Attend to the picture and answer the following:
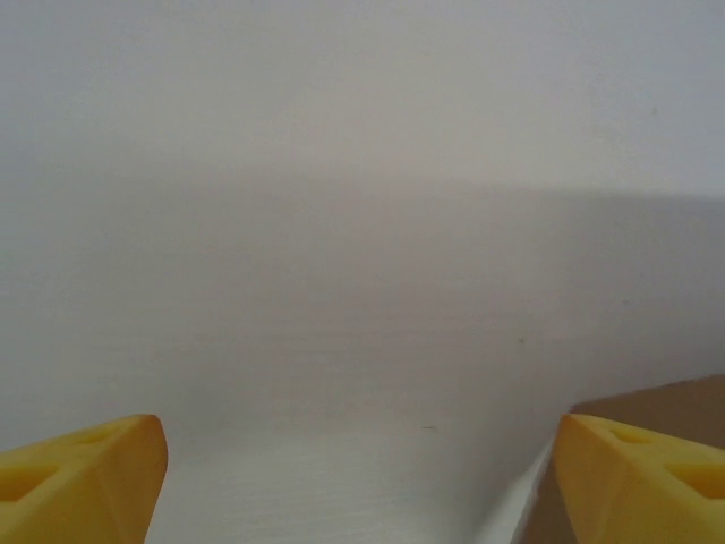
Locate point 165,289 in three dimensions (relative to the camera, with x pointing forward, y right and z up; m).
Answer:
(0.142, -0.062, -0.006)

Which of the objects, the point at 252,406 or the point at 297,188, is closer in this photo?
the point at 252,406

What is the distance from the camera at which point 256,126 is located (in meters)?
0.164

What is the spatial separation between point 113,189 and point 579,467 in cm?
15.0

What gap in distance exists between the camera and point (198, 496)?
0.132 meters

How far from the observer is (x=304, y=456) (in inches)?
5.64

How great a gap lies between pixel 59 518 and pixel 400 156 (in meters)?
0.155

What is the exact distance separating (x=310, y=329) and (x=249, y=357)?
0.074ft

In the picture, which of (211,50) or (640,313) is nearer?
(211,50)

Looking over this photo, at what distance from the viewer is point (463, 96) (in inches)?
7.82

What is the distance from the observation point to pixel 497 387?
0.170m

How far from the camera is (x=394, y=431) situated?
154 millimetres

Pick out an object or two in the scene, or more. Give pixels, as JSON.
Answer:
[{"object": "box", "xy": [680, 402]}]

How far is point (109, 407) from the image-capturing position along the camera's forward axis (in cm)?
13.0

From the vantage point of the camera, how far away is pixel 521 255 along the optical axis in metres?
0.188

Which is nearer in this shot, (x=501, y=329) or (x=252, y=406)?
(x=252, y=406)

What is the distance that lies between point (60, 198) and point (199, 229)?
4.3 centimetres

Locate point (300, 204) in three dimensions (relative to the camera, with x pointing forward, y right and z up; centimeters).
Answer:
(16.3, -2.1, 2.5)
